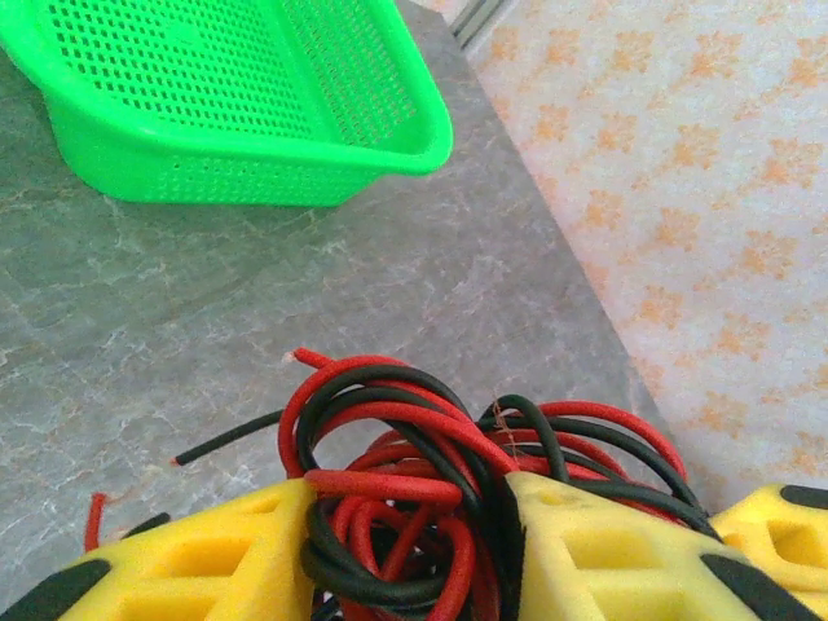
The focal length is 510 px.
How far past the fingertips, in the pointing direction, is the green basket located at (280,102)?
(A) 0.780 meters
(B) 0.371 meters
B
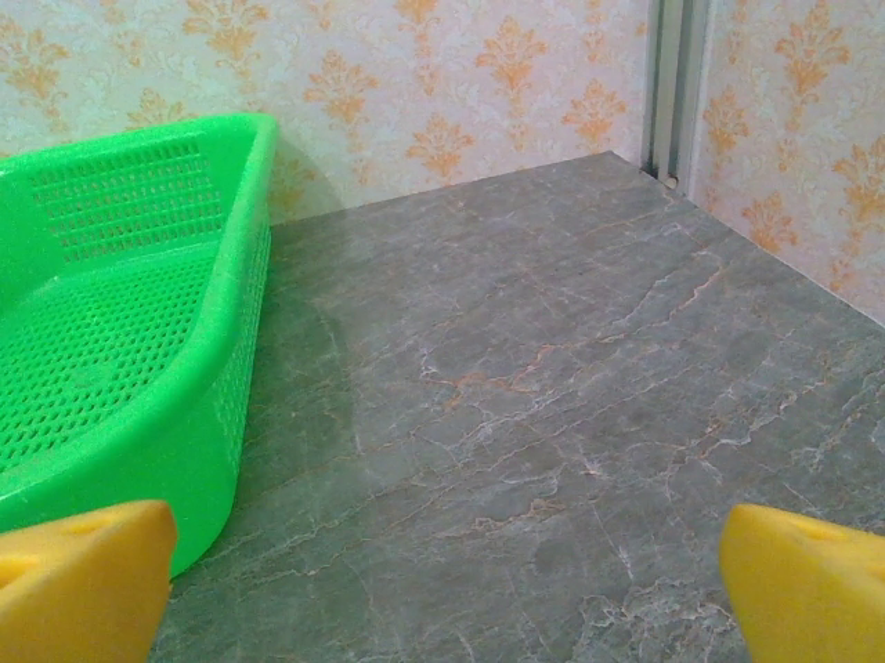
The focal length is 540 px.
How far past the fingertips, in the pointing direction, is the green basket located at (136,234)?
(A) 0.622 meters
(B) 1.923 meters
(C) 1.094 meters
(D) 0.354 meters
D
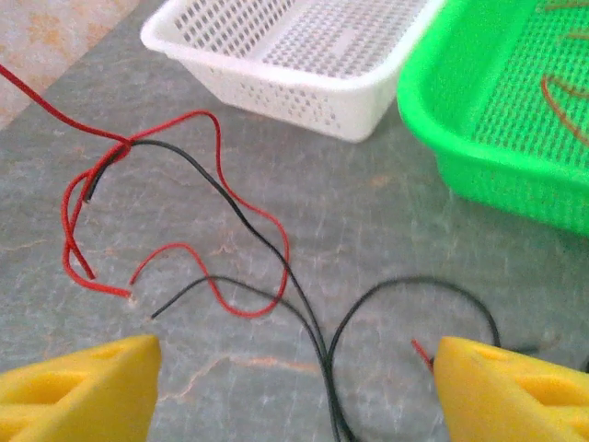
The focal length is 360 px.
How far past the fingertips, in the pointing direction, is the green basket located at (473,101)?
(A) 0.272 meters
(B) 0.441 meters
A
